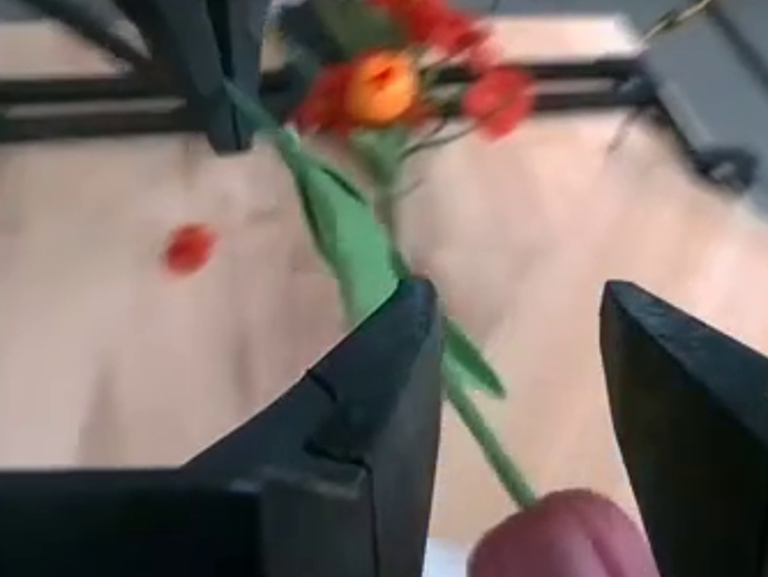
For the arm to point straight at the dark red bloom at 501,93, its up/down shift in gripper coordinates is 0.055 m down.
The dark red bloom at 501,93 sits 0.354 m from the gripper's fingertips.
